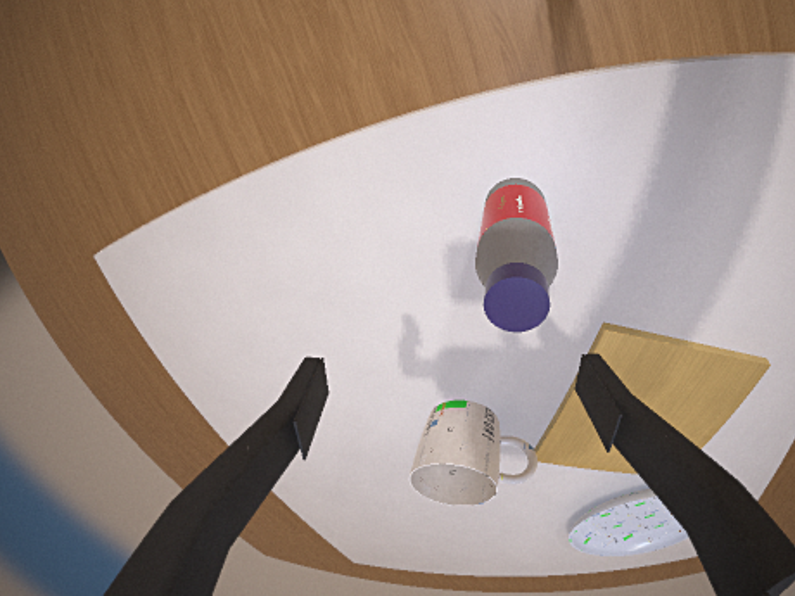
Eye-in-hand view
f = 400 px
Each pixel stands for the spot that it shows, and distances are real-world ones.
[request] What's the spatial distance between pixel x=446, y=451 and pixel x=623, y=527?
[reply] roughly 16.2 inches
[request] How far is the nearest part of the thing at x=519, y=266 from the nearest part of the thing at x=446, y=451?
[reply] roughly 7.2 inches
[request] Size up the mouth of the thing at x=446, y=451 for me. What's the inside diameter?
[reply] roughly 3.3 inches
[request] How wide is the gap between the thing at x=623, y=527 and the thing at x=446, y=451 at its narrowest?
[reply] roughly 6.9 inches
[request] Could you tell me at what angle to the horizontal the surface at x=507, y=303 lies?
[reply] roughly 0 degrees
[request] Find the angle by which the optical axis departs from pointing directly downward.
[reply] roughly 38 degrees
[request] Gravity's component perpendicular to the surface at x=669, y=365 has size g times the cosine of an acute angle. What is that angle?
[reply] roughly 0 degrees
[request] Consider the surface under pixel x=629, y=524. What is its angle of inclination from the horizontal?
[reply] roughly 0 degrees
